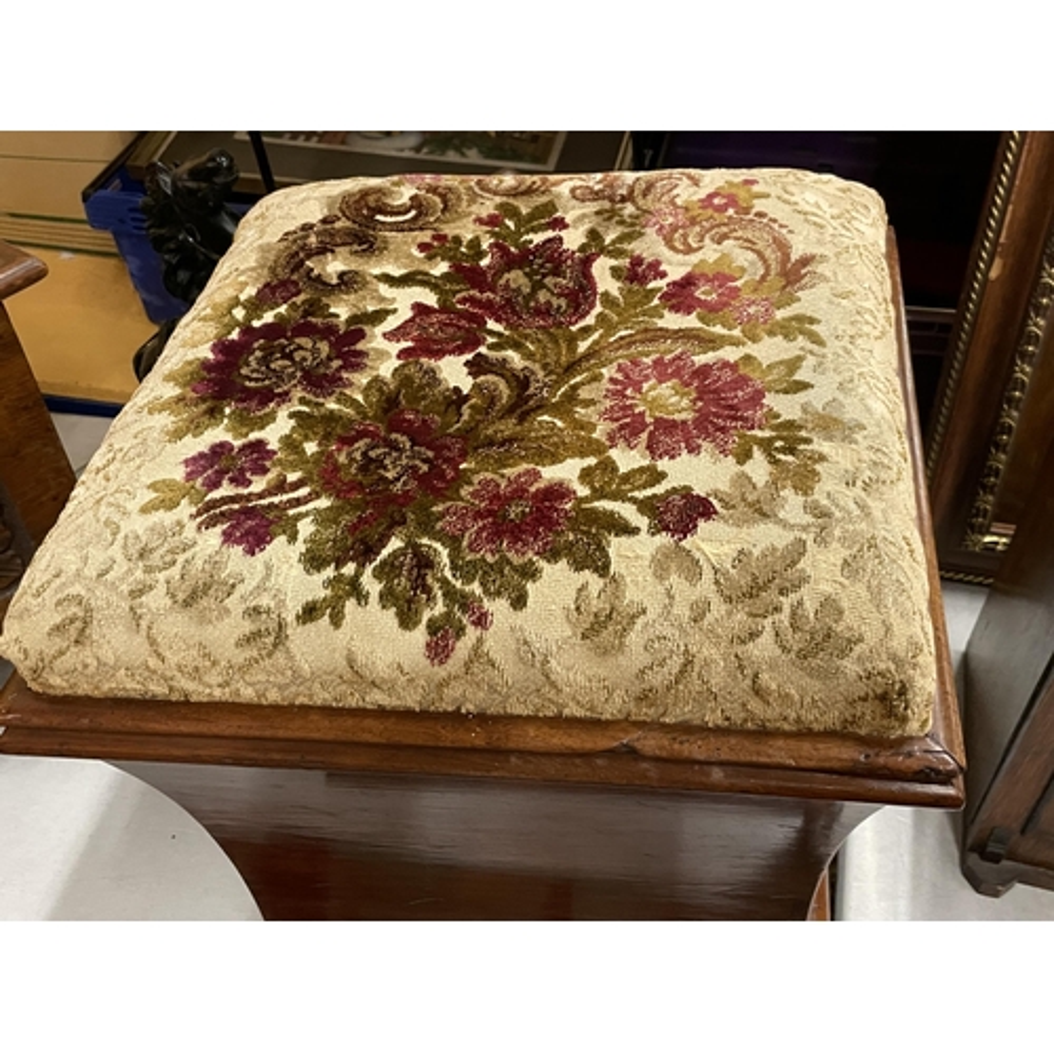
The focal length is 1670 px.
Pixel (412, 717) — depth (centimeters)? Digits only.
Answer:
99.9
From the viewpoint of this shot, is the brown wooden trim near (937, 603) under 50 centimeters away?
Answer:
no
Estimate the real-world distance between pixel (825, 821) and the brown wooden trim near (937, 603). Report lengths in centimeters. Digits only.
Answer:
15.4
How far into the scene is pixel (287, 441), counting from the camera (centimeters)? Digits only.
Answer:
105.9
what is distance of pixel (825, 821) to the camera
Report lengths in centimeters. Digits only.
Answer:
105.0
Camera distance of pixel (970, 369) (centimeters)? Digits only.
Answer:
140.5
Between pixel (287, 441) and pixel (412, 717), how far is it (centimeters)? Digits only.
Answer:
19.8
